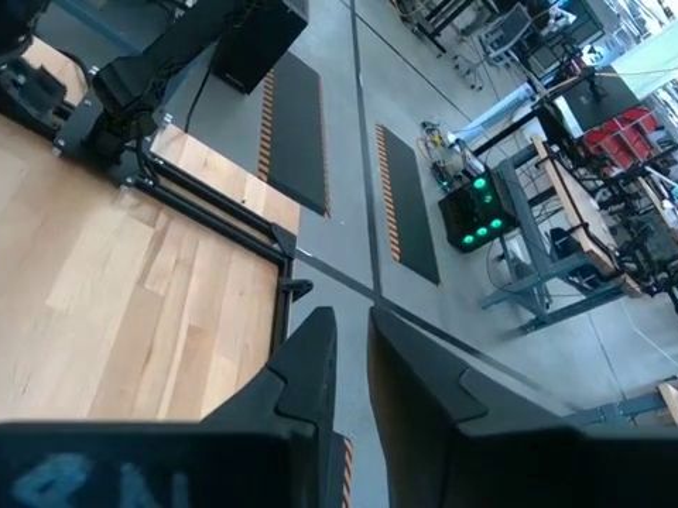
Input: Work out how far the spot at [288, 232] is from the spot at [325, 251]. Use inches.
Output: 62.6 in
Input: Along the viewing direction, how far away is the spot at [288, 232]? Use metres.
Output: 0.905 m
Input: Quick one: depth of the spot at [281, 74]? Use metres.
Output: 3.183 m
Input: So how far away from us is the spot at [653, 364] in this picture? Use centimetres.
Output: 556.4 cm
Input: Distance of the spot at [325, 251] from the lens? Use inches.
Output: 98.2 in
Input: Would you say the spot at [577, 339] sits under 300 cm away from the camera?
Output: No
